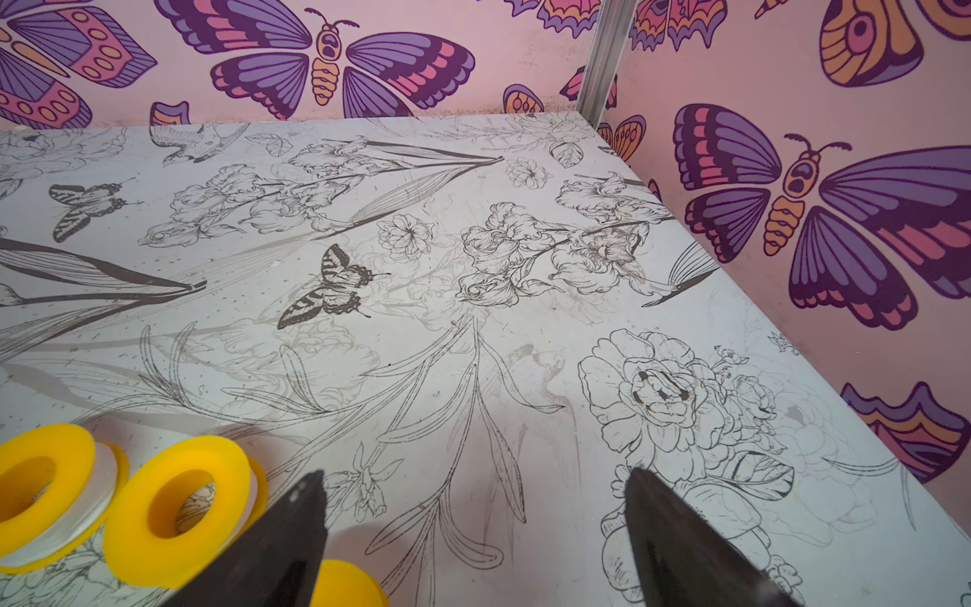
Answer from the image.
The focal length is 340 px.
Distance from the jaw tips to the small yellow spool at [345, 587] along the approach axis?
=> 0.6 inches
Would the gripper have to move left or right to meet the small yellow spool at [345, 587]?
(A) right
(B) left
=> B
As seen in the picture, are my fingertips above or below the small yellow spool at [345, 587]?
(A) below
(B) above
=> B
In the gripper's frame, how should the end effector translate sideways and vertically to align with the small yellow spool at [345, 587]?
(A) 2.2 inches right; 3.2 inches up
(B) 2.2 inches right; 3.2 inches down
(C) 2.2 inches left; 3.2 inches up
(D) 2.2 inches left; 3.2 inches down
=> D
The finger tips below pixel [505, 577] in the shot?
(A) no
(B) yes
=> A
